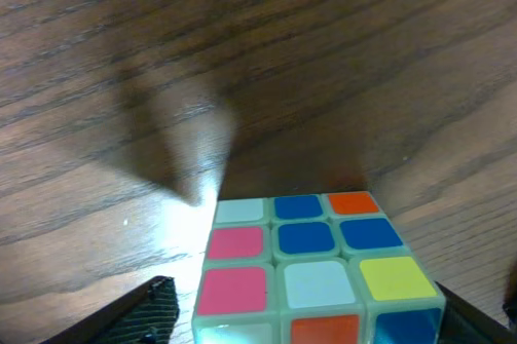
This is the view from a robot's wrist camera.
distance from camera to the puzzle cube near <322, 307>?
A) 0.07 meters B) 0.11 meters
A) 0.07 meters

